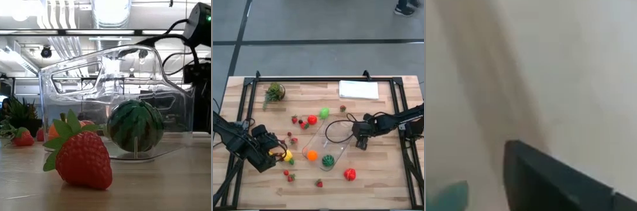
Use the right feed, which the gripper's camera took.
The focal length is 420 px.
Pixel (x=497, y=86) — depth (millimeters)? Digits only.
131
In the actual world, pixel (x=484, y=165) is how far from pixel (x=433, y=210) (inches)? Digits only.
0.8
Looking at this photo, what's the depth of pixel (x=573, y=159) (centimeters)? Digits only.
14.1
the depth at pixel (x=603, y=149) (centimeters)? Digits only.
14.4
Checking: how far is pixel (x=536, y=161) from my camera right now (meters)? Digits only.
0.097
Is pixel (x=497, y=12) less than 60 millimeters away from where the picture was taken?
No.
